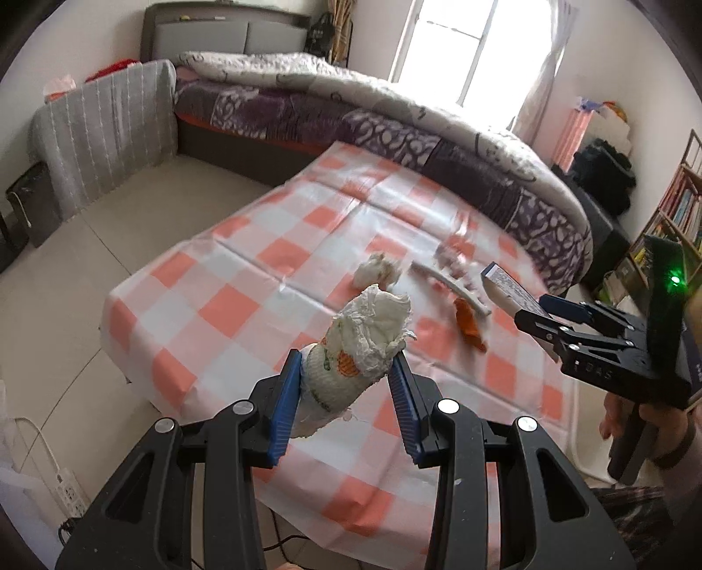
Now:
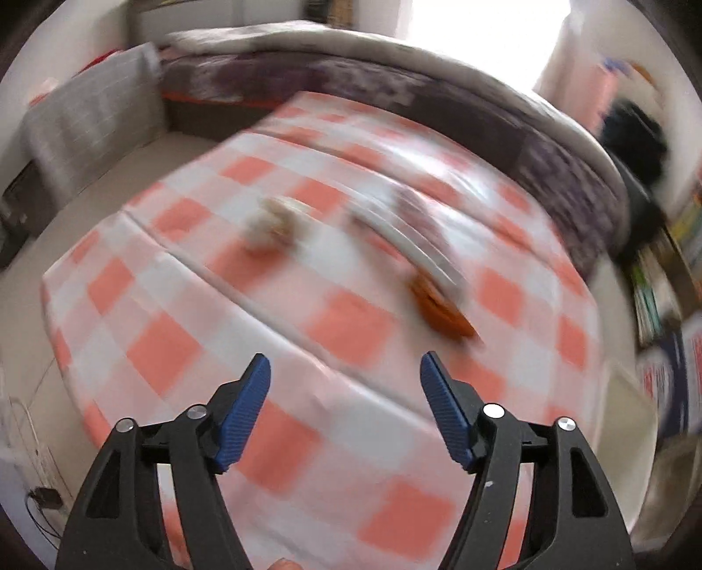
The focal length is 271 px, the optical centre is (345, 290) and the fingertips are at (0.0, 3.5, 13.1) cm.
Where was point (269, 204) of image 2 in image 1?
[377, 259]
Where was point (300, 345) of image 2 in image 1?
[411, 352]
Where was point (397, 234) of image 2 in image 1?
[451, 280]
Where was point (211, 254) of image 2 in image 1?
[327, 289]
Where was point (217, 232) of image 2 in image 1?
[324, 272]
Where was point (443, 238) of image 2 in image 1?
[475, 281]
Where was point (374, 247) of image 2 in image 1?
[434, 288]
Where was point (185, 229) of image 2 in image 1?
[294, 267]
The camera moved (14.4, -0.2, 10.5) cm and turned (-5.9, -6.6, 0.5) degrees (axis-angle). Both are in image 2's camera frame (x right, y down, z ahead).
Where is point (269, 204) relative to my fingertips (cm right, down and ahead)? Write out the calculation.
Same point in image 1: (377, 259)
Lens distortion: small
With the camera's turn undone = (377, 259) rotated by (5.9, 6.6, -0.5) degrees = (410, 229)
Parallax in x = 410 - 269 = 141 px
Pixels from centre = 410 - 345 = 65 px
Depth = (focal length · move right - pixels from centre · move ahead) / parallax = (271 · 14.4 - 65 · 10.5) / 141 = (3902.4 - 682.5) / 141 = 3219.9 / 141 = 22.8 cm
Right of the camera ≈ -6.9 cm
Down from the camera ≈ -7.7 cm
Offset = (right, down, depth) - fingertips = (-6.9, -7.7, 22.8) - (0.0, 3.5, 13.1) = (-6.9, -11.2, 9.7) cm
Between the fingers? no
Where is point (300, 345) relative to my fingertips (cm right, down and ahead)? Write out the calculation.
Same point in image 1: (411, 352)
Lens distortion: small
With the camera's turn undone = (411, 352) rotated by (5.9, 6.6, -0.5) degrees = (444, 324)
Parallax in x = 444 - 300 = 144 px
Pixels from centre = 444 - 345 = 99 px
Depth = (focal length · move right - pixels from centre · move ahead) / parallax = (271 · 14.4 - 99 · 10.5) / 144 = (3902.4 - 1039.5) / 144 = 2862.9 / 144 = 19.9 cm
Right of the camera ≈ -3.4 cm
Down from the camera ≈ 4.2 cm
Offset = (right, down, depth) - fingertips = (-3.4, 4.2, 19.9) - (0.0, 3.5, 13.1) = (-3.4, 0.7, 6.8) cm
Between the fingers? no
